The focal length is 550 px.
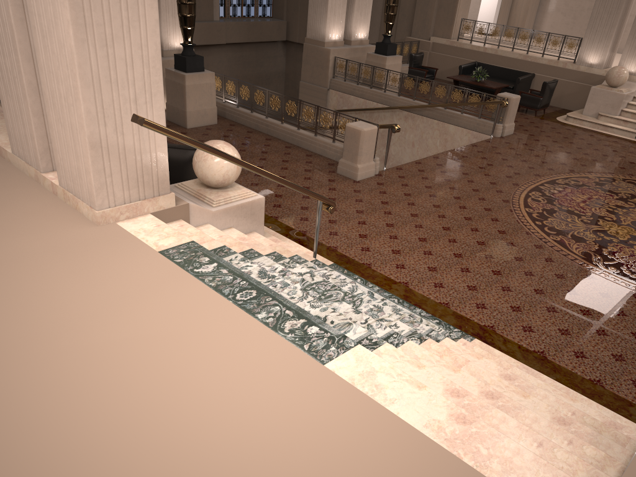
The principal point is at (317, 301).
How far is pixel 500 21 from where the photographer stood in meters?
19.7

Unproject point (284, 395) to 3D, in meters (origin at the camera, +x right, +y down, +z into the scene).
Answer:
(-0.18, 0.52, 3.02)

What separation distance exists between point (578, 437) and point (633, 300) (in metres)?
3.64

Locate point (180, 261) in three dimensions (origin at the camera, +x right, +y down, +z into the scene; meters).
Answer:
(-1.05, -0.31, 4.18)

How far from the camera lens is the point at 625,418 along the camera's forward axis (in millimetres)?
4314

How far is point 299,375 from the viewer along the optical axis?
317 centimetres

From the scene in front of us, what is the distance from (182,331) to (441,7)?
1676 cm

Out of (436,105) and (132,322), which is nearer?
(132,322)

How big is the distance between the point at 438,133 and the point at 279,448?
37.3 feet

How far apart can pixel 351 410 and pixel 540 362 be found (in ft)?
9.34

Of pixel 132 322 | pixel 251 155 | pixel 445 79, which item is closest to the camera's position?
pixel 132 322

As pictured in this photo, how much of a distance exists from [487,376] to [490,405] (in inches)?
26.2

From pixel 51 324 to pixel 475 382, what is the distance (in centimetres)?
275

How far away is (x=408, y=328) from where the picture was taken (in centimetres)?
435

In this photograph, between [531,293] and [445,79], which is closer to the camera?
[531,293]

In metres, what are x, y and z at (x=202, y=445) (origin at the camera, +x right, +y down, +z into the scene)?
(-0.57, 0.70, 2.68)

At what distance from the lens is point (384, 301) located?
5.20m

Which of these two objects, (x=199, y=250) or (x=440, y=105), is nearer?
(x=199, y=250)

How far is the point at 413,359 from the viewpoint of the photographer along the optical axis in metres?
3.62

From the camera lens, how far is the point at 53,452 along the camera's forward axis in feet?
8.41

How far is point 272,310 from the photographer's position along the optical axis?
3714 mm

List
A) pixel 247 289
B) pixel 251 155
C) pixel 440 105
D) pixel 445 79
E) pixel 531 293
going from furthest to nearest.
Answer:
pixel 445 79, pixel 440 105, pixel 251 155, pixel 531 293, pixel 247 289

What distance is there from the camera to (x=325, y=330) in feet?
11.7
